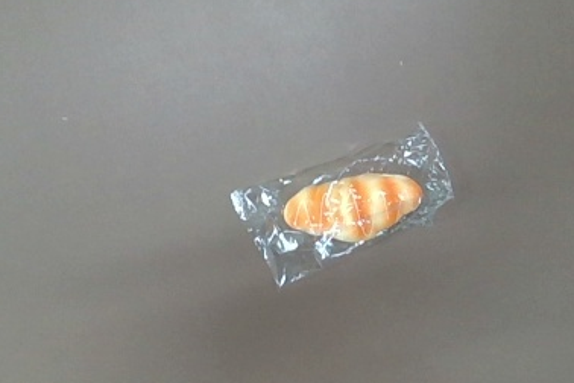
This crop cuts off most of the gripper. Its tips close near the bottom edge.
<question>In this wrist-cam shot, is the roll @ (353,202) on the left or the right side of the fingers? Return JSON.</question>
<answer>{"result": "right"}</answer>
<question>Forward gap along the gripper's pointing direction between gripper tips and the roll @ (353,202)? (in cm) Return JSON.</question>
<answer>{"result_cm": 39.3}</answer>
